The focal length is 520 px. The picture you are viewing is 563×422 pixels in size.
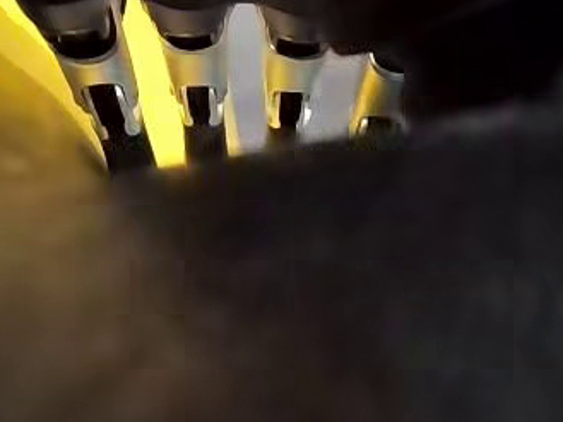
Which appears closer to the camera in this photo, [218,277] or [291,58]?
[218,277]

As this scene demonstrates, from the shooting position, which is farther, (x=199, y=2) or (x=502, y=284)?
(x=199, y=2)

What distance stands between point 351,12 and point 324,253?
33 mm

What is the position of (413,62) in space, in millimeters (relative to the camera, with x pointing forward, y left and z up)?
(73, -18, 21)

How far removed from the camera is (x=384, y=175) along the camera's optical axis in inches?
2.79

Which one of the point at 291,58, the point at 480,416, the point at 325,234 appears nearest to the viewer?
the point at 480,416

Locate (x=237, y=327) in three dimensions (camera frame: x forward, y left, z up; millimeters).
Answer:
(63, 6, -15)

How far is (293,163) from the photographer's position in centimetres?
7.8

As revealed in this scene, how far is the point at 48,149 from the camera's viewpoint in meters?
0.123

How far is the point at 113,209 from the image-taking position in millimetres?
87

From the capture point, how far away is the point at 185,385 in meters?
0.059

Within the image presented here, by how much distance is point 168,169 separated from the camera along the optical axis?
9.4cm

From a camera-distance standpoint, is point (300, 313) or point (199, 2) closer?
point (300, 313)

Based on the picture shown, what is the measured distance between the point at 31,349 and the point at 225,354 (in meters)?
0.026

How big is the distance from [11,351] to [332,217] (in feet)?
0.148

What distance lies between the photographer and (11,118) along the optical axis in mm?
131

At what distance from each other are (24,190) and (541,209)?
3.70 inches

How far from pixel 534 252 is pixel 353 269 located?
22mm

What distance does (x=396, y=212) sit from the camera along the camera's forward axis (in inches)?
2.66

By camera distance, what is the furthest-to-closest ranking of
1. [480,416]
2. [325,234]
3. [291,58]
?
[291,58], [325,234], [480,416]

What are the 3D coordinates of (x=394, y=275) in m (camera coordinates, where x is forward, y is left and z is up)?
(0.065, -0.014, -0.008)

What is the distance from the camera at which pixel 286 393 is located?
0.183 ft
